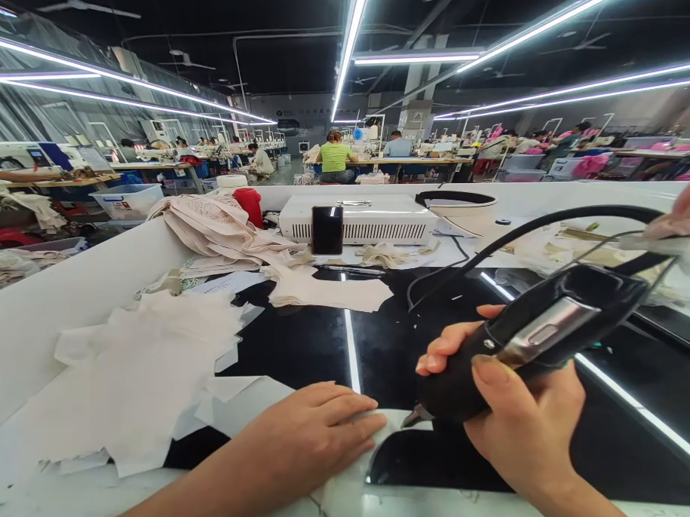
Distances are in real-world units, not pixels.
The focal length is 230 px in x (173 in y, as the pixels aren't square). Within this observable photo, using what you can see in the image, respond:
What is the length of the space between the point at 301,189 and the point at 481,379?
2.588ft

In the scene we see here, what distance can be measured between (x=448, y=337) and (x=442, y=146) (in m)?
3.689

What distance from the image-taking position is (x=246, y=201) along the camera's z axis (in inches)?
24.26

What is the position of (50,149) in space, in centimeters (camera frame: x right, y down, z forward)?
(-229.7, -114.0, 151.8)

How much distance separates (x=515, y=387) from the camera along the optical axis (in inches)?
5.16

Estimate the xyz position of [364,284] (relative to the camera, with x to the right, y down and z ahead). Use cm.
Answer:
(3.4, 6.7, 45.7)

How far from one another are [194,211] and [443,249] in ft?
2.003

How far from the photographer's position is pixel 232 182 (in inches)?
26.96

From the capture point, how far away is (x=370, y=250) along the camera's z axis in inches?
22.85

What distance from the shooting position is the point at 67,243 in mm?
1360

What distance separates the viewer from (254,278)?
17.82 inches

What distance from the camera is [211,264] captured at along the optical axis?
509 mm

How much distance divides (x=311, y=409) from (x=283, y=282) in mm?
266

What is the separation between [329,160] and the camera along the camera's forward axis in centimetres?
266.1

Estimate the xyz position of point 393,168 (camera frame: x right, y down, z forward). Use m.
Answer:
(0.644, -1.643, 3.350)

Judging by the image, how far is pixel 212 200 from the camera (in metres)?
0.526
